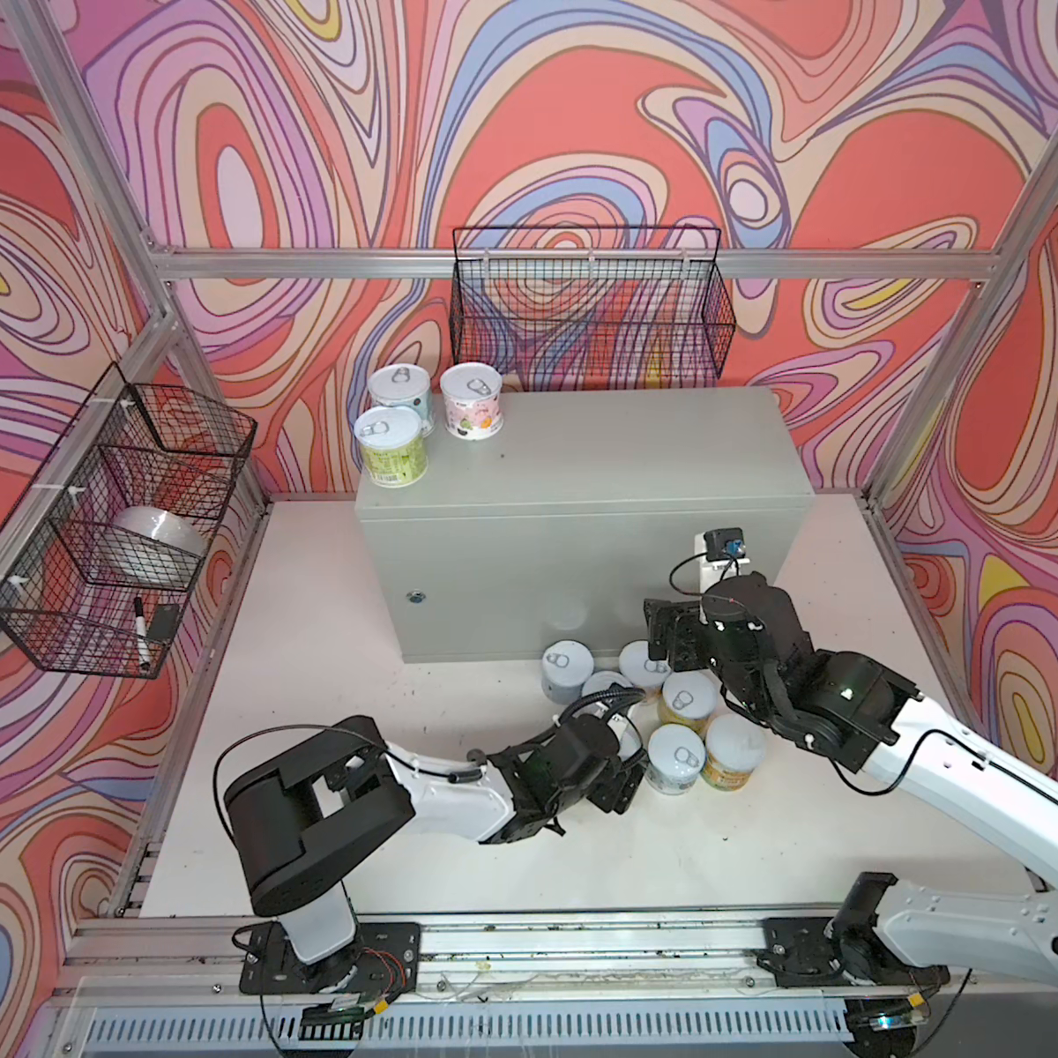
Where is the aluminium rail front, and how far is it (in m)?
(516, 960), 0.762 m
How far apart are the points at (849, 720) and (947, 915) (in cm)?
25.4
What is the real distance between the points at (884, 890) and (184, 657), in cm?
99.7
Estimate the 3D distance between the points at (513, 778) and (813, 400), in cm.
85.3
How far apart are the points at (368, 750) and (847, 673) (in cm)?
38.9
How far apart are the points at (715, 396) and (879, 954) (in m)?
0.674
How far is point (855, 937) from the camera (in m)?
0.660
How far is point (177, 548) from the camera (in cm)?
71.9
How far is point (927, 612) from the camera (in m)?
1.130
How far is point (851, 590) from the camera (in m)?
1.106
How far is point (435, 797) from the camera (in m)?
0.528
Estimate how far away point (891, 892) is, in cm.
65.6
